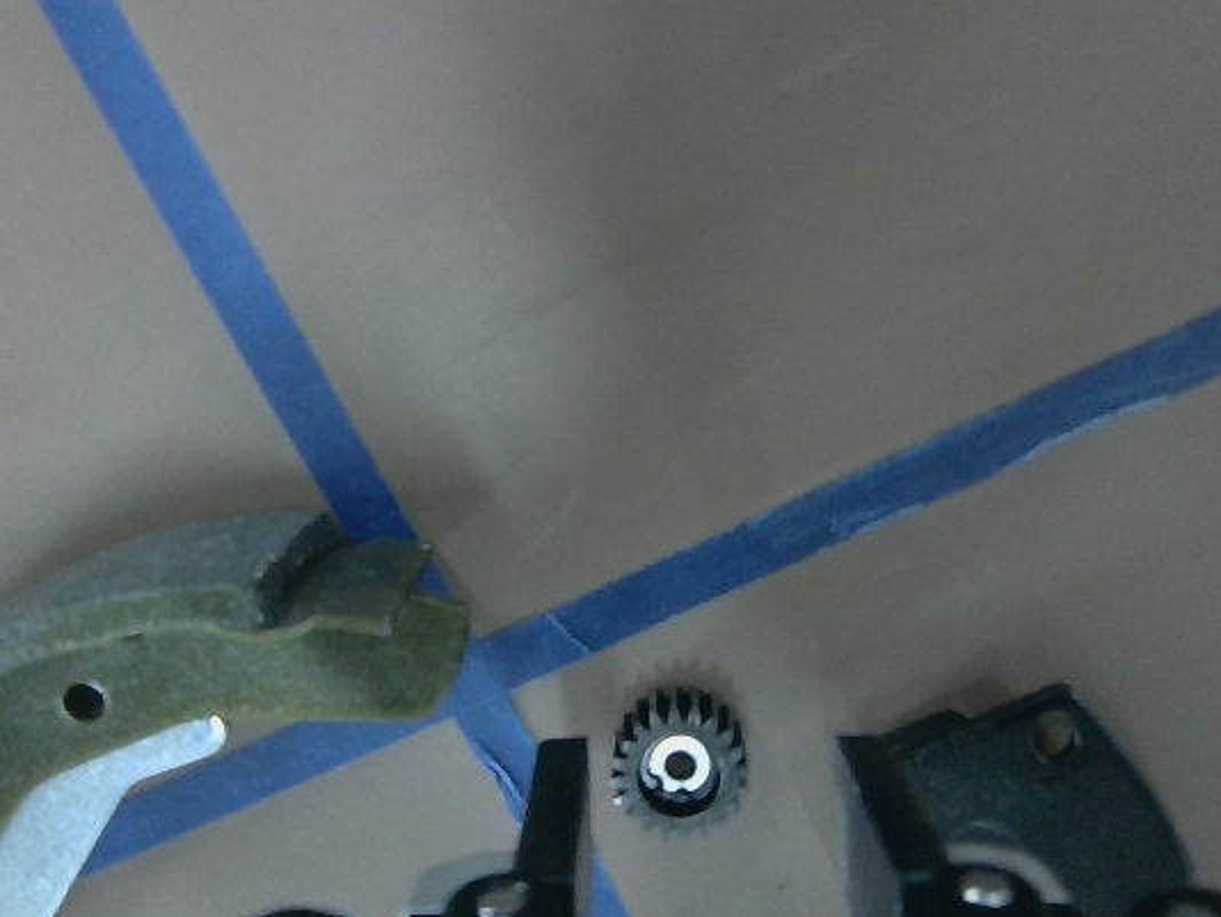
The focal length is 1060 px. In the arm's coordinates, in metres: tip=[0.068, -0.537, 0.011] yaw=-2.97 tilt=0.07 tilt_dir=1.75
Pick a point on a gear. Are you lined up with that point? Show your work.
Gear: pixel (680, 764)
Where the gripper would land: (705, 764)
Gap right in the picture ≈ -0.004 m
Gap up in the picture ≈ 0.000 m
Picture right, in the arm's axes = (cos(yaw), sin(yaw)) = (cos(-2.97), sin(-2.97)) = (-0.985, -0.171)
Picture up, in the arm's axes = (-sin(yaw), cos(yaw)) = (0.171, -0.985)
Move = gap right × picture right + gap up × picture up = -0.004 × (-0.985, -0.171) + 0.000 × (0.171, -0.985) = (0.004, 0.001) m
Goal = tip + move = (0.068, -0.537) + (0.004, 0.001) = (0.072, -0.536) m
Length of the move = √(0.004² + 0.001²) = 0.004 m
Lined up (within 0.02 m)? 0.004 < 0.02, so yes
